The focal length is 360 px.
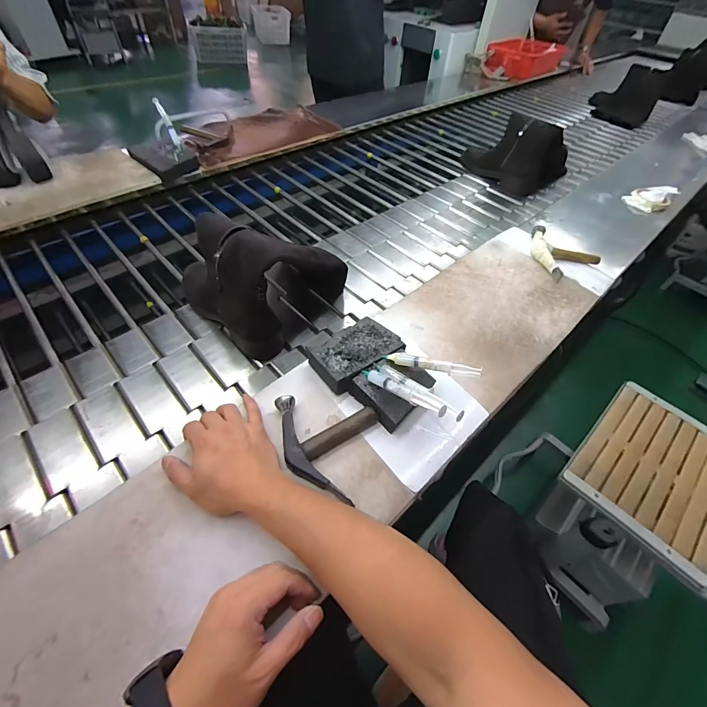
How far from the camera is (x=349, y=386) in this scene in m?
0.532

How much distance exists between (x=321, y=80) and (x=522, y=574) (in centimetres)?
193.9

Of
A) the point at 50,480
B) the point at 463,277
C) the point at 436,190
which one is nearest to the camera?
the point at 50,480

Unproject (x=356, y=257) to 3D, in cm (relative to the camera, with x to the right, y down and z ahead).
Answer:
(0.6, -22.3, 83.3)

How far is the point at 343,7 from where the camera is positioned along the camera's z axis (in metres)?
1.384

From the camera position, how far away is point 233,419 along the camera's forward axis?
46.0cm

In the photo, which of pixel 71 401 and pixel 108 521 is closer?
pixel 108 521

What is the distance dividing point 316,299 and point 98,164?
707mm

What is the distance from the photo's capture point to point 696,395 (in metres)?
1.496

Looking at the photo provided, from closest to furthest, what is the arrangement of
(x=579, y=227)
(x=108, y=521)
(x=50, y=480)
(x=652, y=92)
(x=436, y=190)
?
1. (x=108, y=521)
2. (x=50, y=480)
3. (x=579, y=227)
4. (x=436, y=190)
5. (x=652, y=92)

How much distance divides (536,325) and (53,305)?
1084 mm

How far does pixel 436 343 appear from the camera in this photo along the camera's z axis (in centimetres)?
60.5

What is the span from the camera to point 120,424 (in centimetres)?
54.5

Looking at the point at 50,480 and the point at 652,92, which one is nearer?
the point at 50,480

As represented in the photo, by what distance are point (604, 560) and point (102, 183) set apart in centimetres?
150.7

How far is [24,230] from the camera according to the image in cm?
77.8

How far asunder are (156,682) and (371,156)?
1.356m

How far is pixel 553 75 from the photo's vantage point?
80.15 inches

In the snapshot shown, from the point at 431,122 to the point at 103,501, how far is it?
1.642 meters

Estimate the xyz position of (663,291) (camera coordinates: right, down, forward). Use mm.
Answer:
(1740, -349, 2022)

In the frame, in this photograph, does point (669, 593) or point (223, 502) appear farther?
point (669, 593)

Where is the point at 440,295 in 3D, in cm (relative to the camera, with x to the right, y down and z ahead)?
(16.5, -11.0, 68.2)

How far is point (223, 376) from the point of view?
62.2 cm
